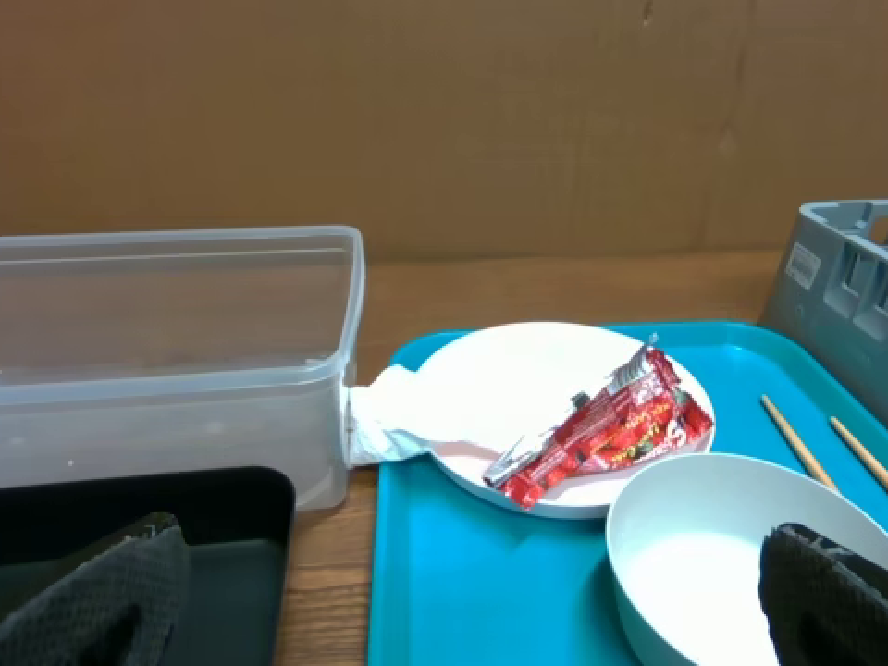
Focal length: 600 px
If this photo were flipped left to right, which half would the part of the bowl @ [718, 554] appear in, left or right?
left
Which way should the wrist camera pan, right or left, to bring the tub @ [126, 352] to the middle of the image?
left
If a vertical line through the gripper splits the frame and I delete the piece holding the wrapper @ [604, 430], is it the left or right piece that gets deleted?
right
